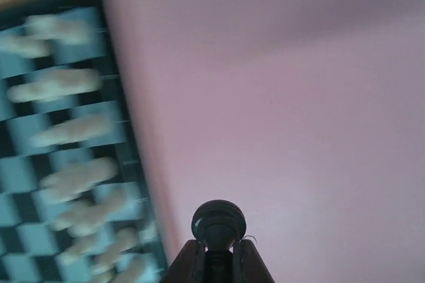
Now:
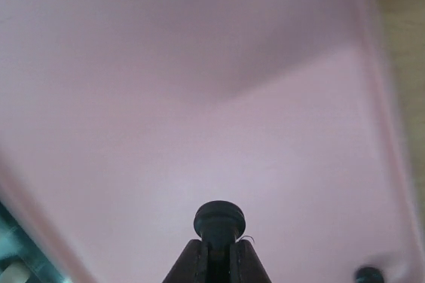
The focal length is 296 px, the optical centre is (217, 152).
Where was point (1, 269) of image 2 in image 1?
[115, 228]
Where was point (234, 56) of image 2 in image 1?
[381, 112]
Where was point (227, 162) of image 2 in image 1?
[343, 189]
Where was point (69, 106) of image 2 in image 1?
[233, 114]
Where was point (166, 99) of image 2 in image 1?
[315, 129]
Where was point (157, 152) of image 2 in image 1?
[289, 167]
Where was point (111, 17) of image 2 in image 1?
[297, 60]
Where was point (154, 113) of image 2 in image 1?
[300, 136]
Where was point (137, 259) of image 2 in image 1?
hidden
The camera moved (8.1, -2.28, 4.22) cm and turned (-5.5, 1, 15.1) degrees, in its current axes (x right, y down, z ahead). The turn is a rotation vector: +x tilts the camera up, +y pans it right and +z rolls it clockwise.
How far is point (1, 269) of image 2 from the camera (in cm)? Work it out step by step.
In image 1: (115, 228)
Lens distortion: small
Without the rotation = (115, 228) rotated by (5.5, -1, -15.1) degrees = (131, 223)
Disparity in x = 131 − 1 = 130 px
Pixels from centre = 131 − 217 = -86 px
Depth = (focal length × move right − pixels from centre × move ahead) ÷ disparity = (296 × 8.1 − (-86) × 4.22) ÷ 130 = (2397.6 − (-362.92)) ÷ 130 = 2760.52 ÷ 130 = 21.2 cm
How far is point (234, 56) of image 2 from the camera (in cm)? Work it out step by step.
In image 1: (381, 112)
Lens distortion: small
Without the rotation = (381, 112) rotated by (5.5, -1, -15.1) degrees = (358, 42)
Disparity in x = 358 − 234 = 124 px
Pixels from centre = 358 − 217 = 141 px
Depth = (focal length × move right − pixels from centre × move ahead) ÷ disparity = (296 × 8.1 − 141 × 4.22) ÷ 124 = (2397.6 − 595.02) ÷ 124 = 1802.58 ÷ 124 = 14.5 cm
